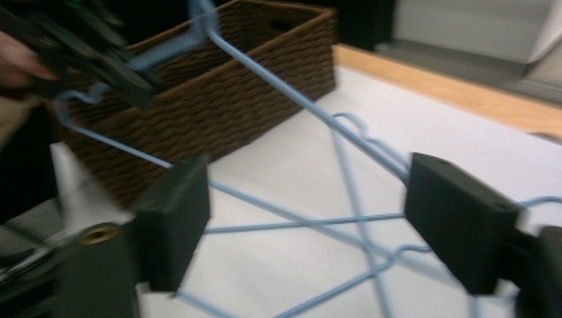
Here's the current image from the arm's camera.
How far from the camera would you say the basket near [239, 93] is in centimeters? A rough figure will do. Answer in JSON.
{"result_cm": 37}
Let me know the depth of the spot at [374, 68]. Use centimeters. A rough figure will do. Answer in JSON.
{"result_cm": 54}
How do the spot at [443, 82] and the spot at [366, 54] compare, which is closer to the camera? Answer in JSON.
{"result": "spot at [443, 82]"}
I'd like to know the distance between the spot at [117, 70] and the basket near [239, 93]. Use centimeters. A rough figure will do. Answer in JSON.
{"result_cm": 17}
I want to know how far the spot at [443, 82] is from the spot at [130, 260]. Use centimeters. A rough figure will do. Answer in JSON.
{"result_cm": 54}
